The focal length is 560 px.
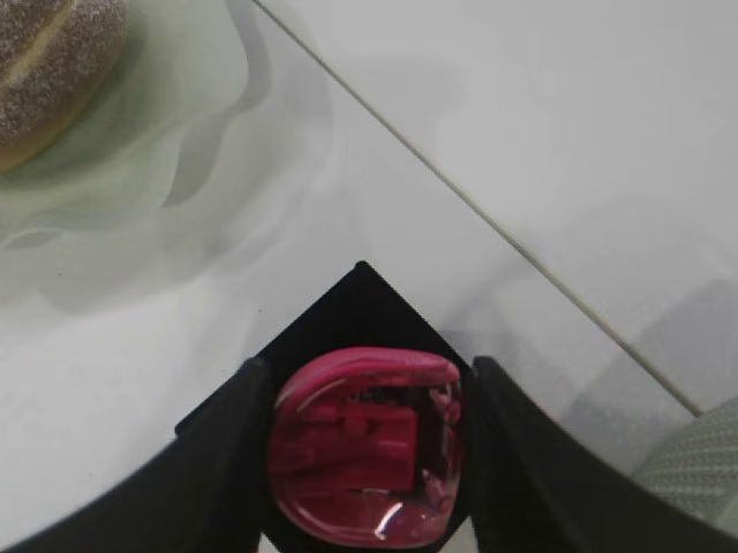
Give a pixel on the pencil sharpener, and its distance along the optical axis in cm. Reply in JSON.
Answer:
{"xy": [368, 444], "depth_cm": 11.5}

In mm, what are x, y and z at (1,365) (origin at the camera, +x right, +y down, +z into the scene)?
(-160, 48, 247)

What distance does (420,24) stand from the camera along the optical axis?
0.34 m

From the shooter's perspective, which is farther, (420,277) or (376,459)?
(420,277)

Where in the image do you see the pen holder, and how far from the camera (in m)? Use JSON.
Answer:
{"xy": [359, 305], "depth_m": 0.169}

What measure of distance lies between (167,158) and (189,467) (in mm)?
180

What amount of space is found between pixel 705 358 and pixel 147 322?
0.28 meters

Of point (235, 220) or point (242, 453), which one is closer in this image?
point (242, 453)

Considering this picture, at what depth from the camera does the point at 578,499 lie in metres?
0.07

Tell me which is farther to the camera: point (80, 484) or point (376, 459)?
point (80, 484)

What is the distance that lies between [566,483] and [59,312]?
24.8cm

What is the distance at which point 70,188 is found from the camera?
27.6cm

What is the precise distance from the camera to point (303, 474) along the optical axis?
113 mm

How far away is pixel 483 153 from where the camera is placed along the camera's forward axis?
1.053ft

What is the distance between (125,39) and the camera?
1.003 ft

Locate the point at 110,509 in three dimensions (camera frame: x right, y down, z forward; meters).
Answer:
(-0.031, 0.031, 0.069)

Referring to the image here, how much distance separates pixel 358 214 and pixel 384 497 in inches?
7.62

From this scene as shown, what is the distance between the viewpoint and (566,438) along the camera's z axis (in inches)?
3.39

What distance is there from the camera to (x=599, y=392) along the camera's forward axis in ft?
0.93
